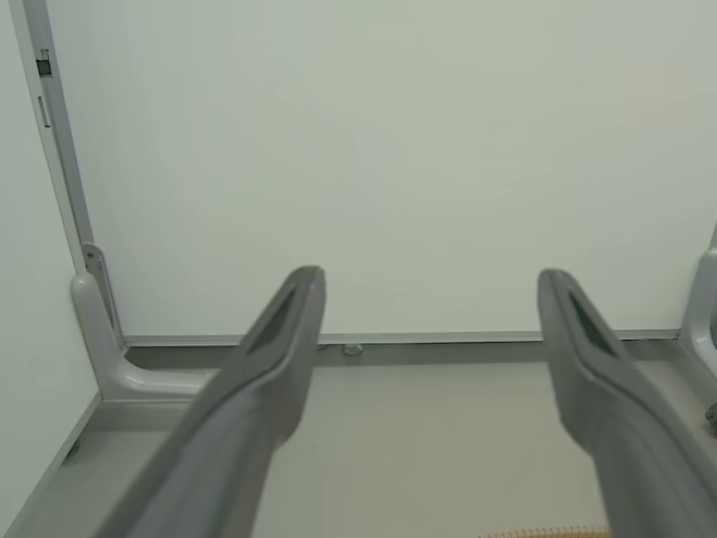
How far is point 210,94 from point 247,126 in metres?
0.060

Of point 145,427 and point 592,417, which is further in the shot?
point 145,427

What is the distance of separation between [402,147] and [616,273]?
0.409 metres

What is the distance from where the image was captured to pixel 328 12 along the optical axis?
65.6 centimetres

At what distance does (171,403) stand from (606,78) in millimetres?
786

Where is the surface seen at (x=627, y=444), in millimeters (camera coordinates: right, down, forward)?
(37, 24, 71)

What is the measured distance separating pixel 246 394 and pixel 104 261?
2.651 ft

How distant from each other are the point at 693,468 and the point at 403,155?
0.699m

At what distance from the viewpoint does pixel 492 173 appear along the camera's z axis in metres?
0.750

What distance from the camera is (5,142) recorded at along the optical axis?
0.552 m

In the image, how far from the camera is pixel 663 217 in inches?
30.80

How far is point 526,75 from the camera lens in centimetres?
68.9

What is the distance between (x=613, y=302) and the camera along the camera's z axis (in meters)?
0.848

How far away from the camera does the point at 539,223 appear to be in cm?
78.6

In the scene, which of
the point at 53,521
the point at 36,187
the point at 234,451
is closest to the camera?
the point at 234,451

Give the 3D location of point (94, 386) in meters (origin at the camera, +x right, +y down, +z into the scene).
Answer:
(-0.348, 0.155, 0.742)

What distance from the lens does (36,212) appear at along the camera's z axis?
0.608 meters

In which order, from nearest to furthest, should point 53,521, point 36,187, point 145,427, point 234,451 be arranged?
point 234,451
point 36,187
point 53,521
point 145,427

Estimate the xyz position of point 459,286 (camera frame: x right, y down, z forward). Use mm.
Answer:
(161, 29, 836)

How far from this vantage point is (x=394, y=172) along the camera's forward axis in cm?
75.1

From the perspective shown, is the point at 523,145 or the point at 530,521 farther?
the point at 523,145

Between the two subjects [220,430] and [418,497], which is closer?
[220,430]

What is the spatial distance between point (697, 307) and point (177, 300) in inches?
33.13
